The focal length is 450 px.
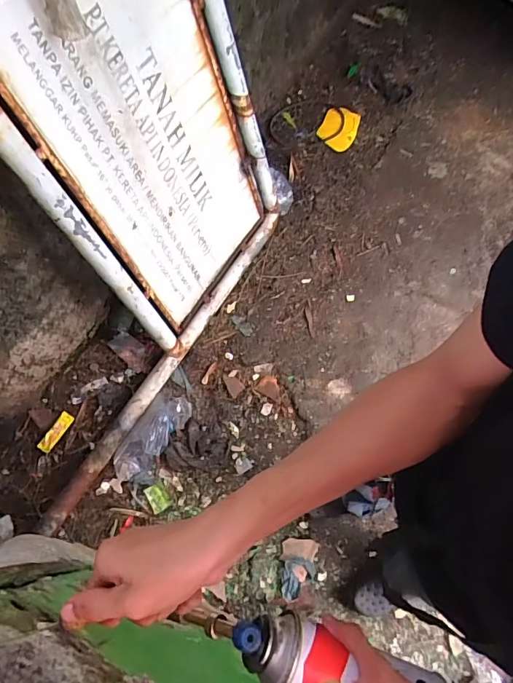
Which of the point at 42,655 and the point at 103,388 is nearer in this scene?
the point at 42,655

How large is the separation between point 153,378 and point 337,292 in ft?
2.202

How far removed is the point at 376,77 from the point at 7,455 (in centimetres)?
193.1

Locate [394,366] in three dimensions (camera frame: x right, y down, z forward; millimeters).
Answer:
(444, 81, 1450)

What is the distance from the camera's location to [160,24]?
0.918 m

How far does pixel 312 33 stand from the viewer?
68.37 inches

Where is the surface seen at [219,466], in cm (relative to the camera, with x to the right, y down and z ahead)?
(-11.1, 37.6, 135.7)

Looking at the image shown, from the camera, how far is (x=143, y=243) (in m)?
1.159

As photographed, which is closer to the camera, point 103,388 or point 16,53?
point 16,53

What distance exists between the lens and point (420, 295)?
1550 millimetres

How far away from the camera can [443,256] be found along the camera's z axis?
5.206ft

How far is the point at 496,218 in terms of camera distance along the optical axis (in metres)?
1.648

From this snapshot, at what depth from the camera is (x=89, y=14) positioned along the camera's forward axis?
81.7 cm

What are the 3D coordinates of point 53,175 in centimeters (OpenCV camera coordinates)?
(-39.1, -31.9, 86.9)

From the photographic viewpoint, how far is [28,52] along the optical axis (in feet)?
2.520

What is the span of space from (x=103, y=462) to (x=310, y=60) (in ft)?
5.460

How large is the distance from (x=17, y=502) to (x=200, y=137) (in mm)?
1106

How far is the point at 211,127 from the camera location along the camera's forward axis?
118.1 centimetres

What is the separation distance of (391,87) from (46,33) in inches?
58.47

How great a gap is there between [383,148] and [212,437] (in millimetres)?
1257

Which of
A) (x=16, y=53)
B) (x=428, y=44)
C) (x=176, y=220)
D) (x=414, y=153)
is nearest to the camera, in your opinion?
(x=16, y=53)

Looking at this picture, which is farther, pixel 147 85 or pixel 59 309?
pixel 59 309

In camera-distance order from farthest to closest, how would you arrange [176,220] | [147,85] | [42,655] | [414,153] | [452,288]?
1. [414,153]
2. [452,288]
3. [176,220]
4. [147,85]
5. [42,655]
